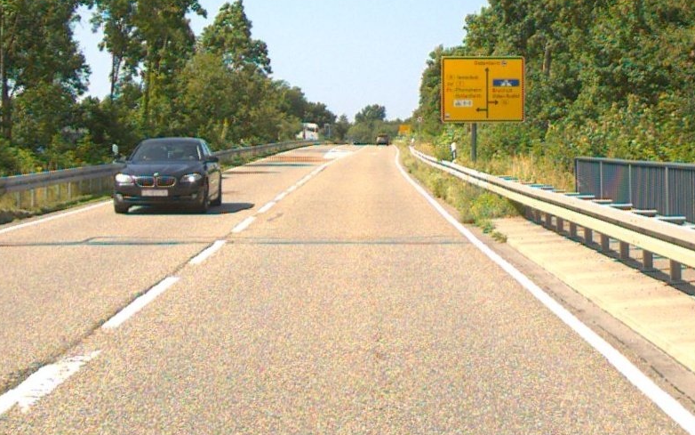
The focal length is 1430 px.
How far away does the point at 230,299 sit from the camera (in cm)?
1299

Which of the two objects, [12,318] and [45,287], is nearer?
[12,318]

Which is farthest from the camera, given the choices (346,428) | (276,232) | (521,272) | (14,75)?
(14,75)

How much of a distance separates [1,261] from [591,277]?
706 cm

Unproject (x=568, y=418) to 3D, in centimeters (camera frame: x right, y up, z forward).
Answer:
(116, -101, 759)

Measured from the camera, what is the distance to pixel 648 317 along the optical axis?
1121cm

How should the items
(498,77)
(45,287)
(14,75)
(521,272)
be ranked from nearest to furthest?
(45,287) < (521,272) < (498,77) < (14,75)

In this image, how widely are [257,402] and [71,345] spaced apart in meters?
2.62

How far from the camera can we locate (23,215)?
26.9 metres

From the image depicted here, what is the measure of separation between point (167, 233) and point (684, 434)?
15505 mm

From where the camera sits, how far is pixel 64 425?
7382mm

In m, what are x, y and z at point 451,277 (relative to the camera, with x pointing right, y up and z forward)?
(1.10, -0.60, 15.19)

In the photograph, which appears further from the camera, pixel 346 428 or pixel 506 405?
pixel 506 405

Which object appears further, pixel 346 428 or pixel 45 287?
pixel 45 287

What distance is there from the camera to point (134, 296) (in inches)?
515

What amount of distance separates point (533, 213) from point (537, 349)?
15.7 m

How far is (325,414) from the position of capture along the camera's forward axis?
7.76 m

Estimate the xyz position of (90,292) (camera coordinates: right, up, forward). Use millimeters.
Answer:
(-2414, -664, 13636)

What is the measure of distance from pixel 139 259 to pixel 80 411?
945cm

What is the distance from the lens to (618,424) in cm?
748

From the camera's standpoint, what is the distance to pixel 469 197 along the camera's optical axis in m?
29.1

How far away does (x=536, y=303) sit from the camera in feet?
41.5

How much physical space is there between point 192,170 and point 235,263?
43.9 feet
